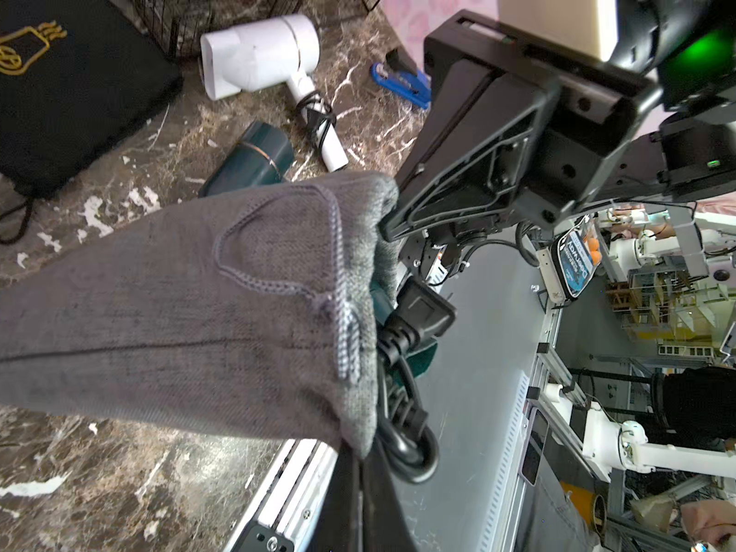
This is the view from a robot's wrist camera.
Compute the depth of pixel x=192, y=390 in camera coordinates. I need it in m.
0.094
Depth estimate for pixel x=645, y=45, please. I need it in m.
0.151
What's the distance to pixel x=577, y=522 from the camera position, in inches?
33.5
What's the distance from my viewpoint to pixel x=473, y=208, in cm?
16.6
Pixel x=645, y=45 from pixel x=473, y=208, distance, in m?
0.104
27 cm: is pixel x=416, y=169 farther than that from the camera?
No
